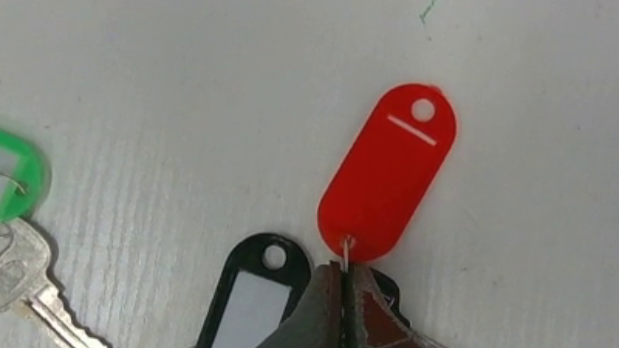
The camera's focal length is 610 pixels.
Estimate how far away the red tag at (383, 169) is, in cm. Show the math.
Actual size ~ 2.2 cm
Edges: (349, 149), (424, 193)
Size in pixels = sqrt((424 - 349)**2 + (193 - 149)**2) = 87 px
Distance = focal length * actual size / size in pixels = 610 * 2.2 / 87 = 15.4 cm
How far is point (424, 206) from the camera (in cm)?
15.7
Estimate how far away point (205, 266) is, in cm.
15.4
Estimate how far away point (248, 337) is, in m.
0.151
